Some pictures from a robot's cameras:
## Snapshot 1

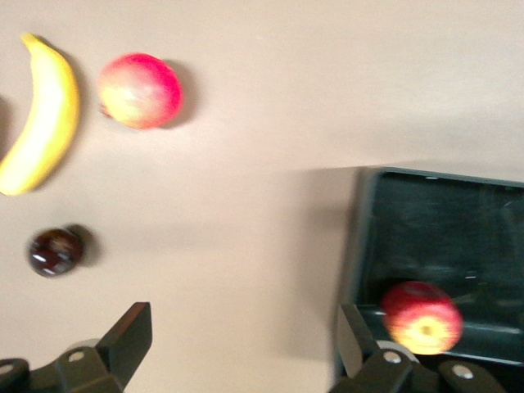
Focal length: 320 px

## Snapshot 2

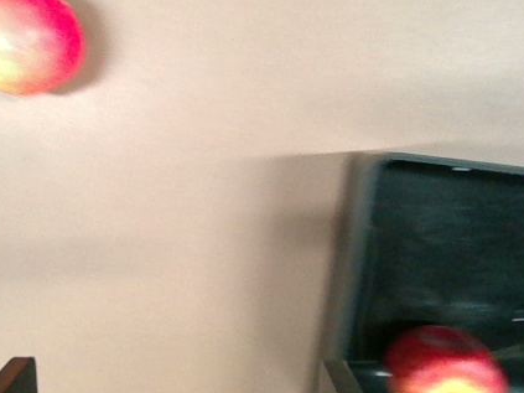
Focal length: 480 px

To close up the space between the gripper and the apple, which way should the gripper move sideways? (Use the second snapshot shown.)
right
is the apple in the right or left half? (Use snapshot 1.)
right
